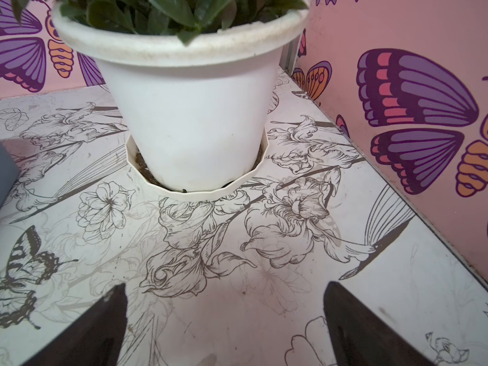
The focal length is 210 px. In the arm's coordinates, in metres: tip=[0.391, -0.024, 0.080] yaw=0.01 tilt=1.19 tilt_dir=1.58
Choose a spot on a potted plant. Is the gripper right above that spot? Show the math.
Potted plant: at (192, 110)
Going straight down, the gripper lands at: (226, 325)
Offset right in the picture ≈ -0.023 m
Offset up in the picture ≈ 0.092 m
Picture right, in the arm's axes = (cos(yaw), sin(yaw)) = (cos(0.01), sin(0.01)) = (1.000, 0.010)
Picture up, in the arm's axes = (-sin(yaw), cos(yaw)) = (-0.010, 1.000)
Move = offset right × picture right + offset up × picture up = -0.023 × (1.000, 0.010) + 0.092 × (-0.010, 1.000) = (-0.024, 0.092) m
New position = tip + move = (0.391, -0.024) + (-0.024, 0.092) = (0.367, 0.068) m
Distance to move = √((-0.024)² + 0.092²) = 0.095 m
Lined up (within 0.02 m)? 0.095 ≥ 0.02, so no
